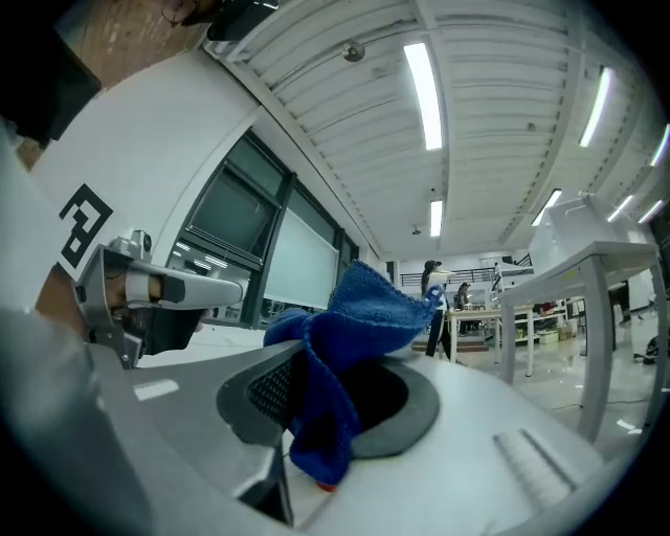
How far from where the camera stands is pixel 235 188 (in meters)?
1.383

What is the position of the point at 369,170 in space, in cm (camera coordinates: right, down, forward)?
(56.7, -142.8, 219.6)

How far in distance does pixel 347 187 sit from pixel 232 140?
195.2 cm

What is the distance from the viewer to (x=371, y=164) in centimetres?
209.8

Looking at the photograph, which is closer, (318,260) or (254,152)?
(254,152)

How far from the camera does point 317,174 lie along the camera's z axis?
2126mm

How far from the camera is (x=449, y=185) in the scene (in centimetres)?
195.1

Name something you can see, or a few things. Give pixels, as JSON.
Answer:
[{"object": "blue cloth", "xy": [338, 344]}]

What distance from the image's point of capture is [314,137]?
178.4 cm

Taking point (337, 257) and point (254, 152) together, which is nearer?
point (254, 152)

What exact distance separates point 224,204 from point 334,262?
6.911 feet

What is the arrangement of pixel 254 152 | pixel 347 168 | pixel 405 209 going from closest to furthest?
pixel 254 152 → pixel 347 168 → pixel 405 209

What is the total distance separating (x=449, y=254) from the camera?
4.197m

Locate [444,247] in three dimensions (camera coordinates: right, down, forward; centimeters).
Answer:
(313.3, -43.8, 387.8)

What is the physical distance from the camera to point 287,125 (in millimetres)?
1509

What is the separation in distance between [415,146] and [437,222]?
57.01 inches

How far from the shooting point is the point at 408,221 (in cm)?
318.6

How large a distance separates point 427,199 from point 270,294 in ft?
9.759
